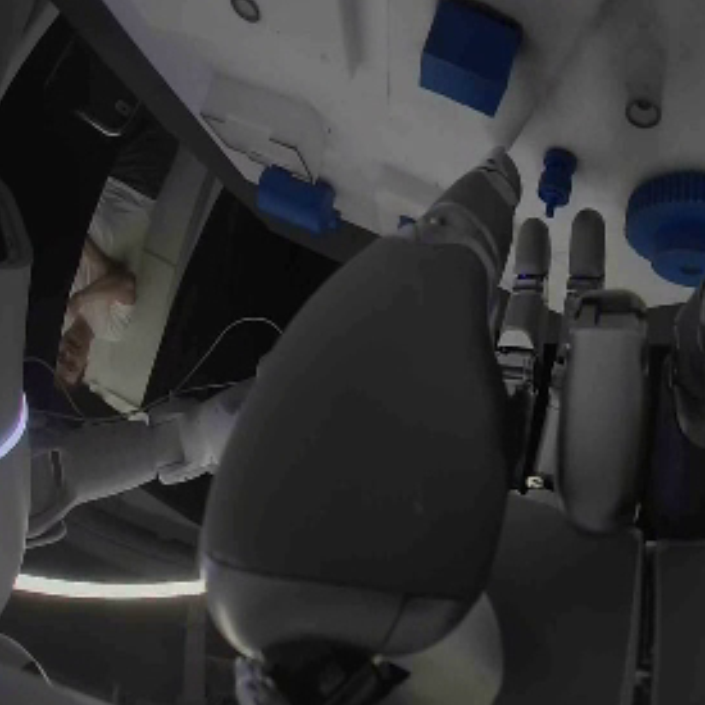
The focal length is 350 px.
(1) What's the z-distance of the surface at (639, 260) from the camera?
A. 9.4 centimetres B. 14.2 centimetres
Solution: B
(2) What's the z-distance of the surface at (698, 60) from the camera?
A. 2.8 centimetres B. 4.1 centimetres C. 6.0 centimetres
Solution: B
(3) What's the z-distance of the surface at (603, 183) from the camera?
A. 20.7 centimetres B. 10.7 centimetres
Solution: B
